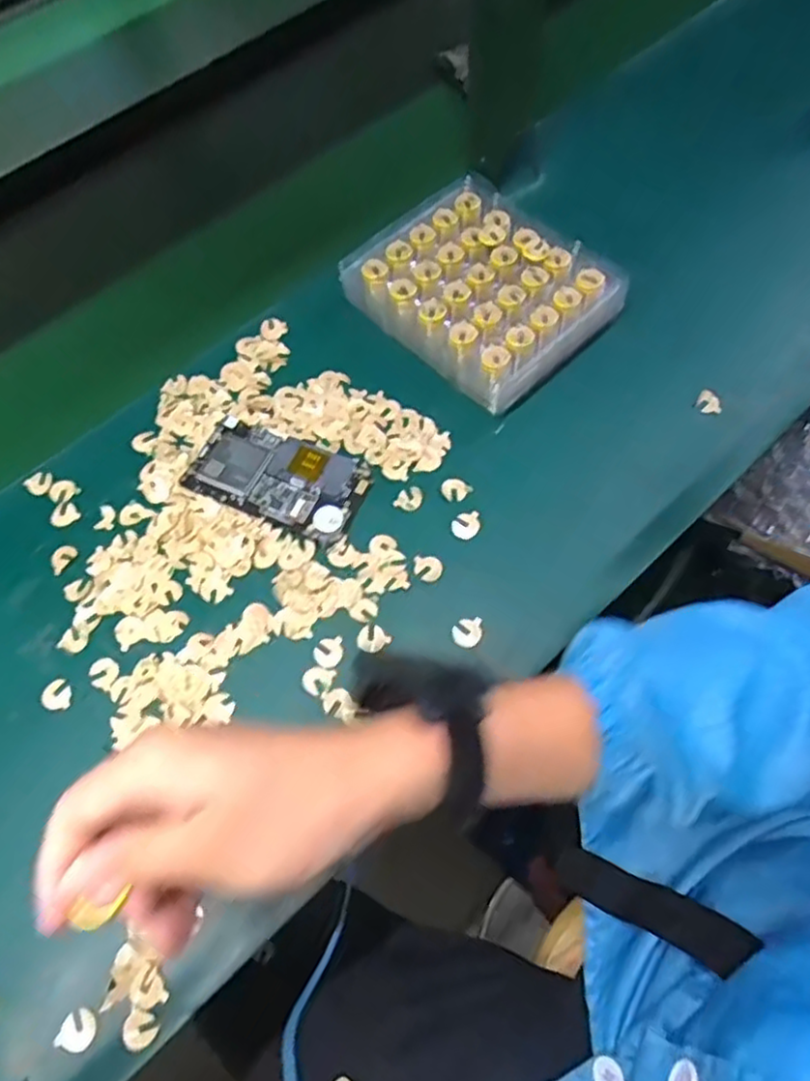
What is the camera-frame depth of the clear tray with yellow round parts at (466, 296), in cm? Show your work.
Edge pixels: (398, 220), (572, 357)
True size parallel to the image plane: about 17.3 cm
Size in the image = sqrt((572 - 398)^2 + (357 - 220)^2) = 221 px
Focal length: about 670 px
Distance from the camera = focal length * true size / size in the image = 670 * 17.3 / 221 = 52.4 cm
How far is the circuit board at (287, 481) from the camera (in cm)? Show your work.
Edge pixels: (205, 445), (357, 510)
True size parallel to the image plane: about 11.7 cm
Size in the image = sqrt((357 - 205)^2 + (510 - 445)^2) = 165 px
Distance from the camera = focal length * true size / size in the image = 670 * 11.7 / 165 = 47.5 cm
